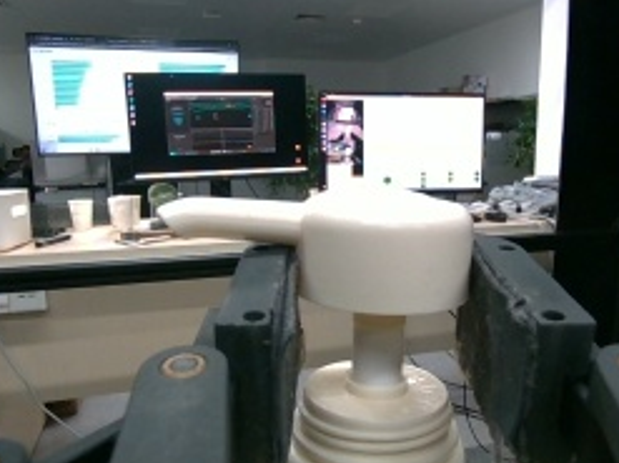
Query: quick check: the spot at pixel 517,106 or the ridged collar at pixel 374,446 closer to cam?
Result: The ridged collar at pixel 374,446
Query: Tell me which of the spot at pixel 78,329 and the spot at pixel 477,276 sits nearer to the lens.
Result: The spot at pixel 477,276
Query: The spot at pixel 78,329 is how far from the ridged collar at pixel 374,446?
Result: 1.54 m
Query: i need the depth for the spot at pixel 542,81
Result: 2.63 m
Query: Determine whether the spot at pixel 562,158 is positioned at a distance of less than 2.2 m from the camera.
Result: Yep
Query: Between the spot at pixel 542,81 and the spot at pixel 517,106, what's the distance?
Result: 2.51 m
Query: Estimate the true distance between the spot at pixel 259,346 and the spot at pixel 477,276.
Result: 0.04 m
